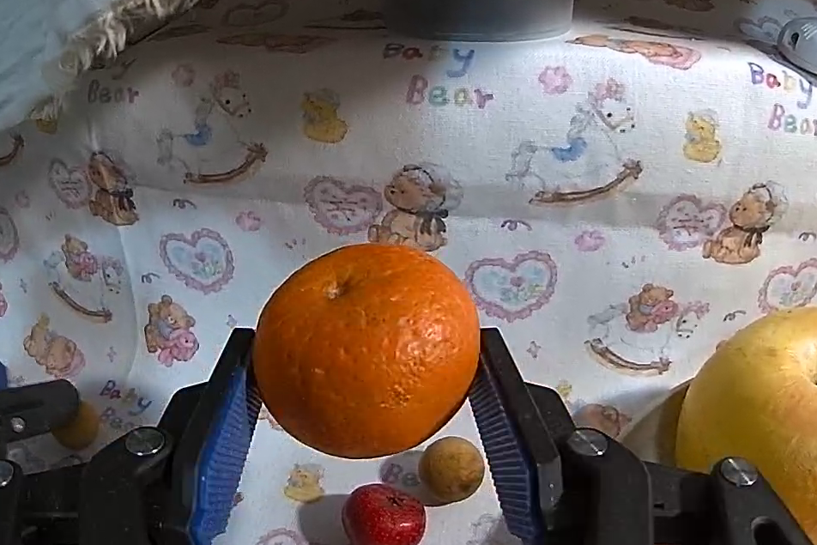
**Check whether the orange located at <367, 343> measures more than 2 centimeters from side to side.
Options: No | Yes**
Yes

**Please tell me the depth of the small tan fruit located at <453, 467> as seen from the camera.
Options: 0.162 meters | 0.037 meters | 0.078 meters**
0.162 meters

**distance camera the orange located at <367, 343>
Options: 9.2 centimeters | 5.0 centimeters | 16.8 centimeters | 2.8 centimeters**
9.2 centimeters

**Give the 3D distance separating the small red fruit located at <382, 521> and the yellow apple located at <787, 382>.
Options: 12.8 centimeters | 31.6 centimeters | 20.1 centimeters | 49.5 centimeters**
12.8 centimeters

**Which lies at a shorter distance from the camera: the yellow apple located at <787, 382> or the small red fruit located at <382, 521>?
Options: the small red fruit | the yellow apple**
the yellow apple

